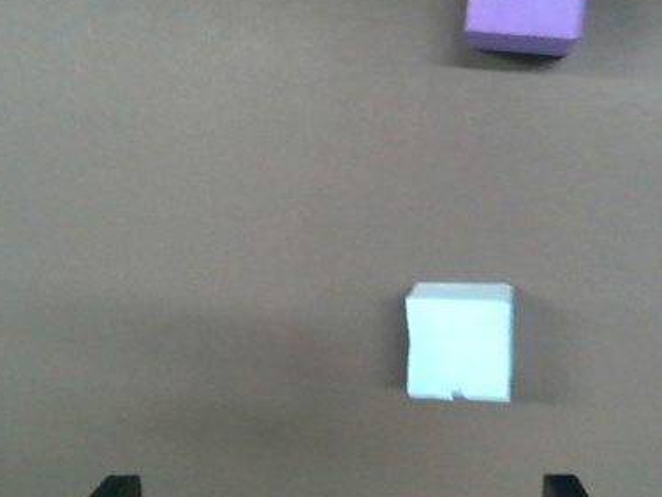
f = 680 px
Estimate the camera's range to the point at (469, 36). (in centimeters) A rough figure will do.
40
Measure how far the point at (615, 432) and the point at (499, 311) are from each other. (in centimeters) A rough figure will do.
14
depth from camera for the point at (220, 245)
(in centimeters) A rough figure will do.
49
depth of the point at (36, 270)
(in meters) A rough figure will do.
0.53
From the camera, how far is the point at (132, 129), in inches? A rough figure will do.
20
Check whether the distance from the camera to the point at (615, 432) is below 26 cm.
Nope.
